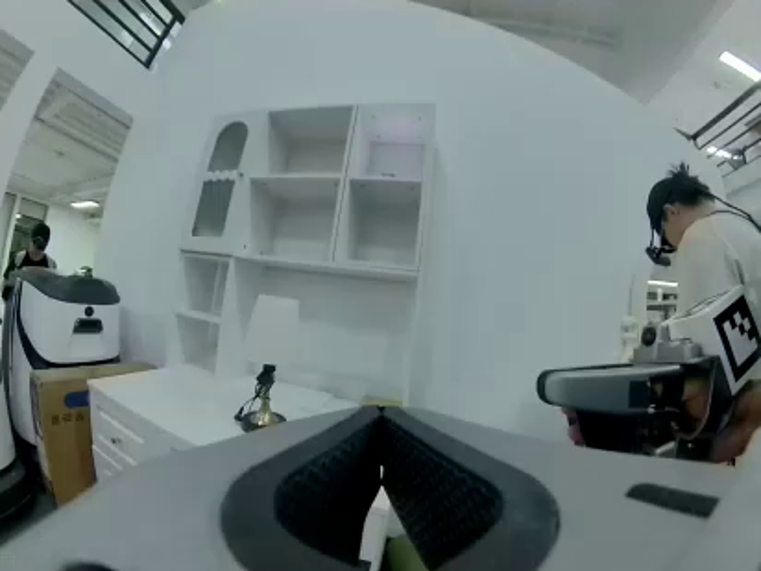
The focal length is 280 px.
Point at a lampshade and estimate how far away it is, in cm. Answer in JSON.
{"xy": [272, 337], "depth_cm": 69.2}
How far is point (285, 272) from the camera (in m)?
1.218
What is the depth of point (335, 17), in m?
1.443
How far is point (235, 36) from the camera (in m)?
1.613
